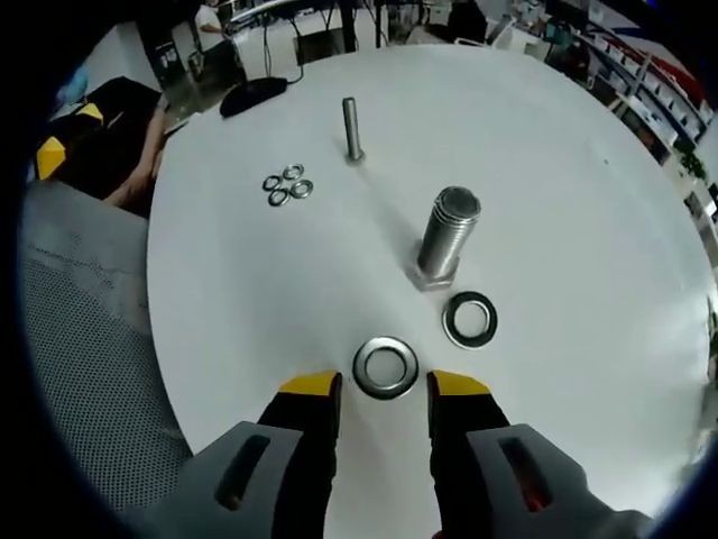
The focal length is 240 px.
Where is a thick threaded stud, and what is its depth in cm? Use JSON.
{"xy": [445, 238], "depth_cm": 9.9}
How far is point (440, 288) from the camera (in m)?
0.14
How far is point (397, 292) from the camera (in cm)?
14.2
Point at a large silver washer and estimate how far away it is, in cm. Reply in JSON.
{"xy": [387, 368], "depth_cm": 12.4}
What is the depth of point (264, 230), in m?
0.16
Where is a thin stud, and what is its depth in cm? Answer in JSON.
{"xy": [352, 128], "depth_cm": 15.6}
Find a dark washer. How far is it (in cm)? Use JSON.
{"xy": [470, 319], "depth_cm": 13.4}
